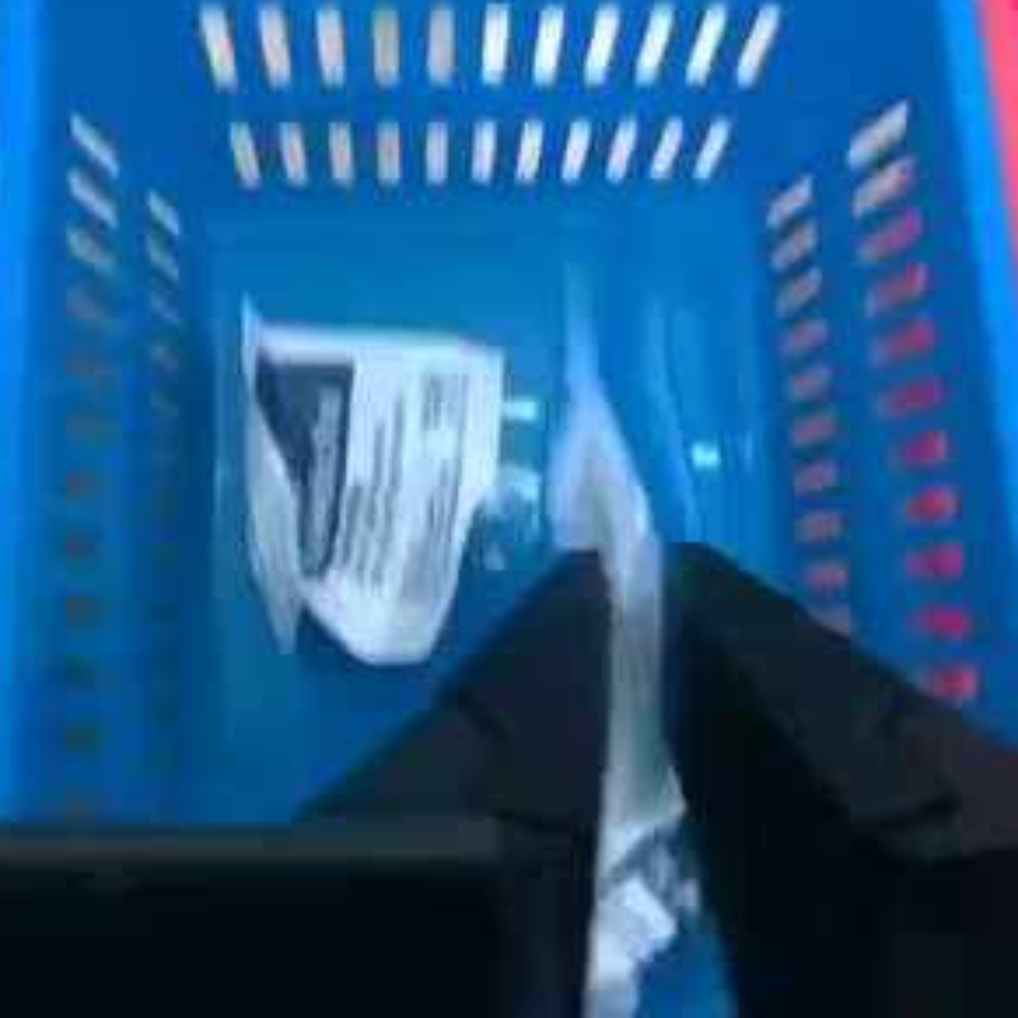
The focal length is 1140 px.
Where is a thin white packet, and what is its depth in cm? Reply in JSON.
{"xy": [369, 404], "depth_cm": 16.5}
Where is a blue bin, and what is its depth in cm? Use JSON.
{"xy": [355, 124], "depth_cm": 15.8}
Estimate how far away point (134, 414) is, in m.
0.143
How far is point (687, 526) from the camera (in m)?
0.173
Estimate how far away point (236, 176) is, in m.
0.166
